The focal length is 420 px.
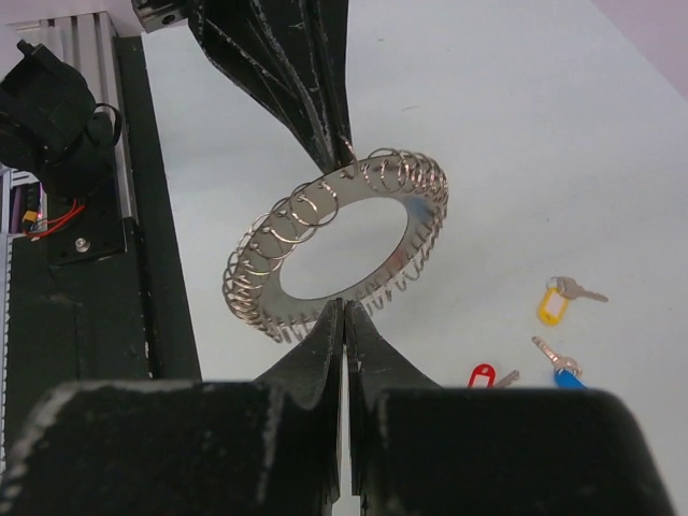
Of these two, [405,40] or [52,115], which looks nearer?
[52,115]

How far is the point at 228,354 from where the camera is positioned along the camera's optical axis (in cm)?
38.7

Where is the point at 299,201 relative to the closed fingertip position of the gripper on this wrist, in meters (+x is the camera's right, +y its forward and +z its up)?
(-0.021, 0.043, 0.044)

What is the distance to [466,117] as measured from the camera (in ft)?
1.769

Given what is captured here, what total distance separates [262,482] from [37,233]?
19.76 inches

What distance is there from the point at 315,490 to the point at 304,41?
0.148m

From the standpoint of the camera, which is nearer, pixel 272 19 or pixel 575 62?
pixel 272 19

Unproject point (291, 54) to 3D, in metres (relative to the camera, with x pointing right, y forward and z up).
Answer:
(-0.021, 0.154, 0.076)

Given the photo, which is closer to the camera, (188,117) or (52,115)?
(52,115)

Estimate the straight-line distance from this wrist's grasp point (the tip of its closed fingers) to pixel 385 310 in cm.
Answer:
26.9

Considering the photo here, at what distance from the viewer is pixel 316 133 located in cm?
18.2

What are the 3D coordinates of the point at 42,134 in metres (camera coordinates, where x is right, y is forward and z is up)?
(-0.258, 0.350, 0.106)

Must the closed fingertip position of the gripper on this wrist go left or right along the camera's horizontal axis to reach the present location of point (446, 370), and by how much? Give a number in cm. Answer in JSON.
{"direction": "right", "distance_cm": 9.2}

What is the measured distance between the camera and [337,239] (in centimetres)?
44.7

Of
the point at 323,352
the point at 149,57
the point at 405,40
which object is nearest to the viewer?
the point at 323,352

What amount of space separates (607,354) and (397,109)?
1.210ft

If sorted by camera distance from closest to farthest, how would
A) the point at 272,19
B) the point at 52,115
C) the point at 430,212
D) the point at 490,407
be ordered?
the point at 490,407
the point at 272,19
the point at 430,212
the point at 52,115

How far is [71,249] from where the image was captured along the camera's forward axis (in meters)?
0.418

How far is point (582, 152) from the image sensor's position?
0.523m

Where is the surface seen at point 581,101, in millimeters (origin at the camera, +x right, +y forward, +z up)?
(316, 566, 216)

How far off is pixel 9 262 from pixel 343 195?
401 millimetres

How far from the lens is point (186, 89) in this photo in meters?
0.539

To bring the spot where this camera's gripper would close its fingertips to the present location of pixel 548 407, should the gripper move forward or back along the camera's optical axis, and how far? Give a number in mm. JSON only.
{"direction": "back", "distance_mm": 116}

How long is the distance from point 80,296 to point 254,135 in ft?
0.847

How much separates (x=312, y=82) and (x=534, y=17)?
2.124 feet

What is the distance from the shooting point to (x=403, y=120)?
532mm

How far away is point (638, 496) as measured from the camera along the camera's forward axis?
0.095 feet
